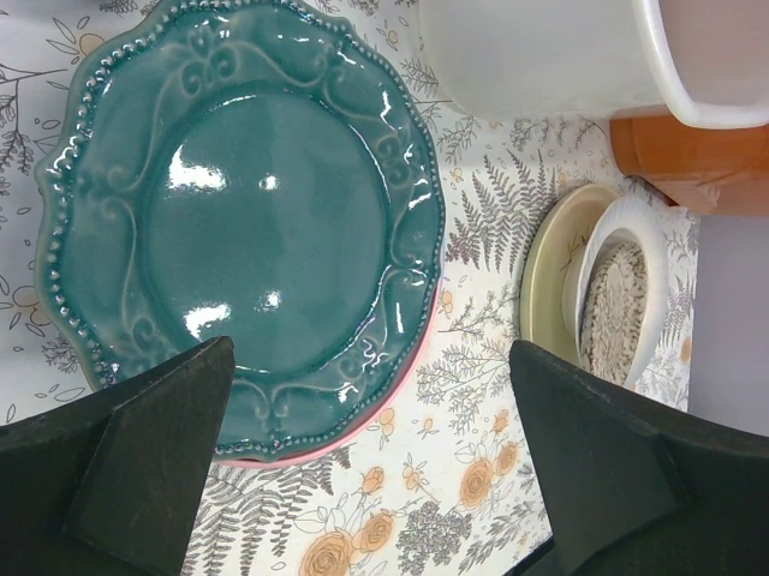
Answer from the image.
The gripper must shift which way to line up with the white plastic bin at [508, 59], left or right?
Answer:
Right.
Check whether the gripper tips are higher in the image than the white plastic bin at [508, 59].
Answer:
No.
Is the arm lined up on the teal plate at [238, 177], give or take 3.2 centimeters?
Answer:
No.
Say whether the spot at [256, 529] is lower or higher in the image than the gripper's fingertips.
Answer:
Lower.
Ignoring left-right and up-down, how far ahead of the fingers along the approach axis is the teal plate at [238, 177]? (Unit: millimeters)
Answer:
87 millimeters.
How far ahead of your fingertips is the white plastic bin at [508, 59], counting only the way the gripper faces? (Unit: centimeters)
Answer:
18.6 centimeters.
